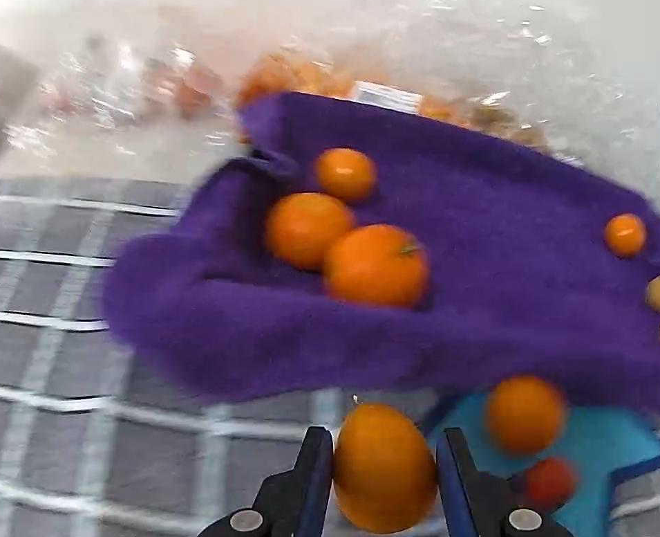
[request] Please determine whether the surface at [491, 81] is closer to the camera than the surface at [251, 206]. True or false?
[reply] False
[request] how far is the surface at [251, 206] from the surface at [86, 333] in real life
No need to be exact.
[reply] Straight line: 4 inches.
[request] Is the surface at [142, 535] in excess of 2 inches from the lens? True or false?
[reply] True
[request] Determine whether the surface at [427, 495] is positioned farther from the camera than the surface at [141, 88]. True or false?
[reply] False
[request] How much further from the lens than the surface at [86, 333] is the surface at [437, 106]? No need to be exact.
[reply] That's about 7 inches.
